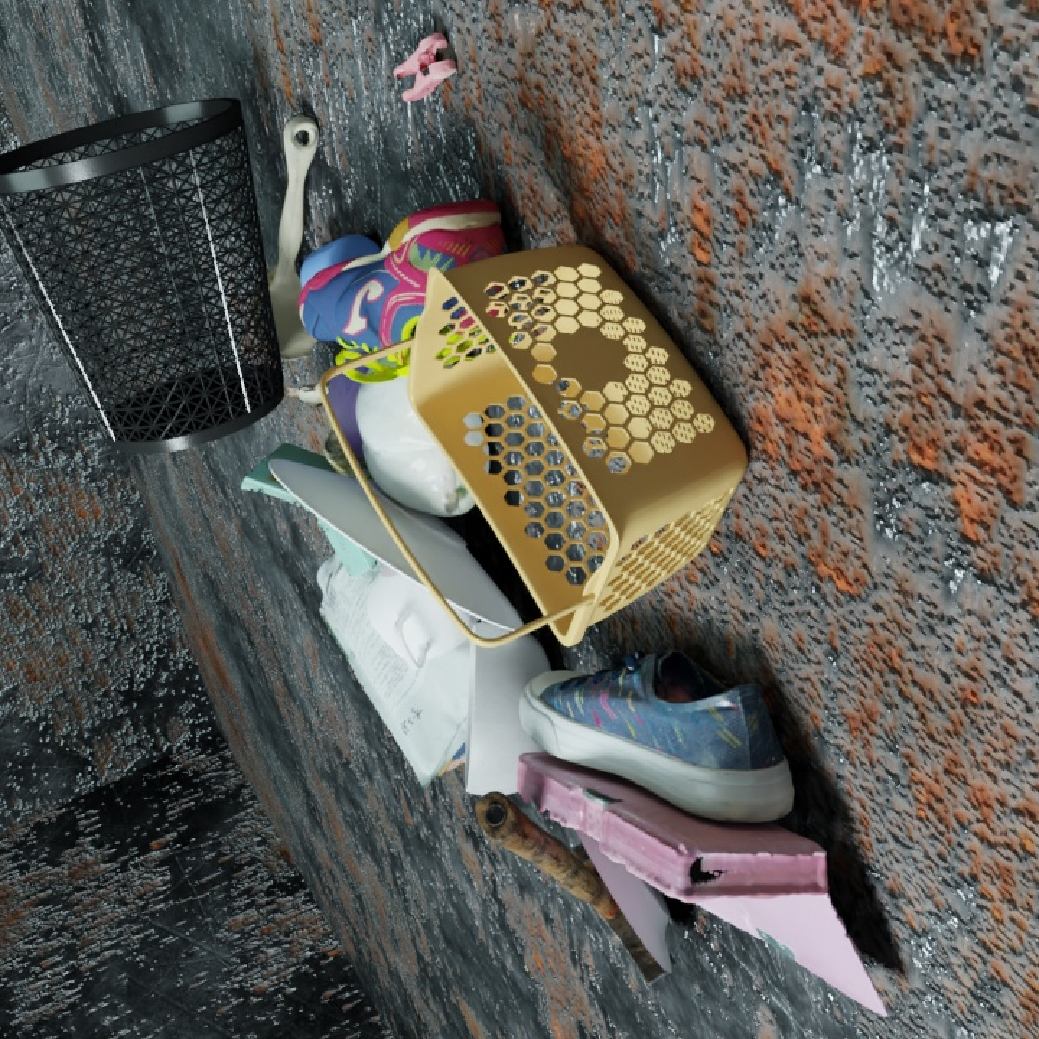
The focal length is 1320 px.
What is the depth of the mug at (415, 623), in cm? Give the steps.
Edge pixels: (381, 568), (452, 650)
Actual size ≈ 9.2 cm
Size in the image = √((452 − 381)² + (650 − 568)²) = 108 px
Depth = focal length × actual size / size in the image = 1320 × 9.2 / 108 = 112.4 cm
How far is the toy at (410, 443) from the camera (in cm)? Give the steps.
Edge pixels: (366, 382), (440, 517)
Actual size ≈ 11.6 cm
Size in the image = √((440 − 366)² + (517 − 382)²) = 154 px
Depth = focal length × actual size / size in the image = 1320 × 11.6 / 154 = 99.4 cm
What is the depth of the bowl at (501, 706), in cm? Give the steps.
Edge pixels: (519, 637), (504, 793)
Actual size ≈ 12.0 cm
Size in the image = √((519 − 504)² + (793 − 637)²) = 157 px
Depth = focal length × actual size / size in the image = 1320 × 12.0 / 157 = 100.9 cm
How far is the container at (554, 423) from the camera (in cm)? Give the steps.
Edge pixels: (428, 272), (632, 603)
Actual size ≈ 20.3 cm
Size in the image = √((632 − 428)² + (603 − 272)²) = 389 px
Depth = focal length × actual size / size in the image = 1320 × 20.3 / 389 = 68.9 cm
